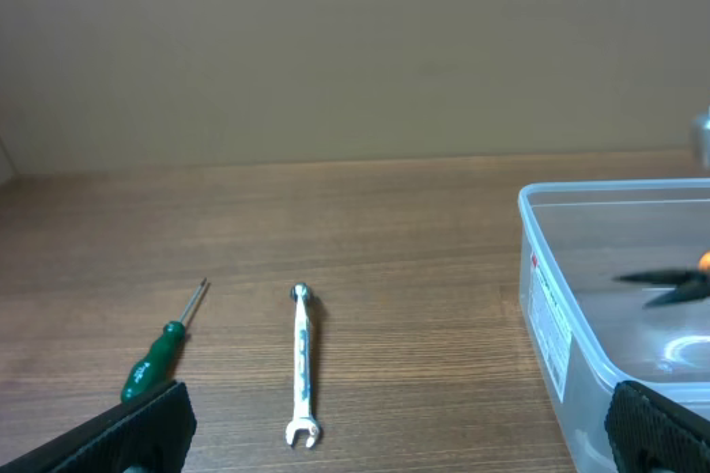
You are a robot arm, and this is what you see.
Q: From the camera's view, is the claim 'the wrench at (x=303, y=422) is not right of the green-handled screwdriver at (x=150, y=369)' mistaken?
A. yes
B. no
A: A
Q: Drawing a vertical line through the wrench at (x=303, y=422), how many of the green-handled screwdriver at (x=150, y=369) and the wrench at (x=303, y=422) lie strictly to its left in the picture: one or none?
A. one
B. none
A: A
